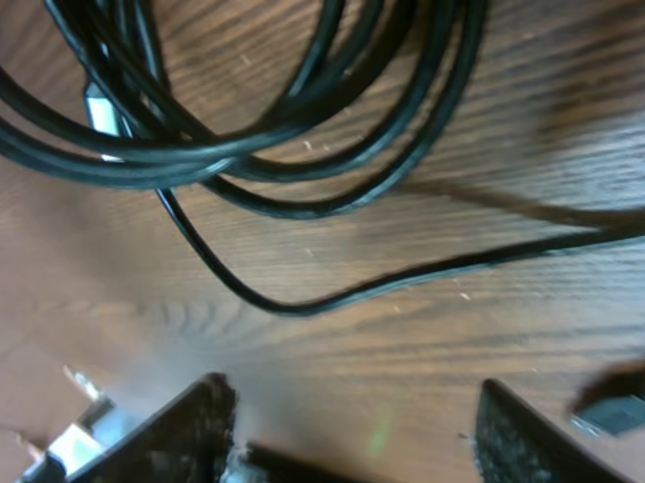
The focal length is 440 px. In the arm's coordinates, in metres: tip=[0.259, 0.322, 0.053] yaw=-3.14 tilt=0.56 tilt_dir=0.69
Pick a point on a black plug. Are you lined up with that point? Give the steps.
Black plug: at (617, 404)
Going straight down, the gripper lands at: (450, 226)
Offset right in the picture ≈ 0.068 m
Offset up in the picture ≈ -0.050 m
Picture right, in the arm's axes = (cos(yaw), sin(yaw)) = (cos(-3.14), sin(-3.14)) = (-1.000, -0.002)
Picture up, in the arm's axes = (-sin(yaw), cos(yaw)) = (0.002, -1.000)
Move = offset right × picture right + offset up × picture up = 0.068 × (-1.000, -0.002) + (-0.050) × (0.002, -1.000) = (-0.068, 0.050) m
Target = tip + move = (0.259, 0.322) + (-0.068, 0.050) = (0.191, 0.372) m
Distance to move = √((-0.068)² + 0.050²) = 0.084 m
Lined up (within 0.02 m)? 0.084 ≥ 0.02, so no
